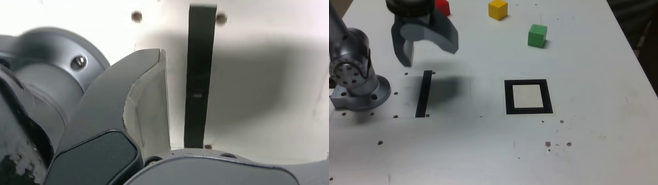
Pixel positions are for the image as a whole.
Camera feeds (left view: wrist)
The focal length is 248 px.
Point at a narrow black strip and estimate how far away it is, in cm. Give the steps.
Location: (200, 74)
Opposite edges: (187, 76), (210, 77)
Size in pixels = sqrt((210 - 187)^2 + (77 - 76)^2) = 23 px
Physical size: about 2.0 cm
Distance from the camera = focal length * physical size / size in pixels = 248 * 2.0 / 23 = 21.6 cm
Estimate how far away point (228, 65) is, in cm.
20.3
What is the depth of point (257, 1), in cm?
17.5
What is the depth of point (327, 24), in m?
0.176
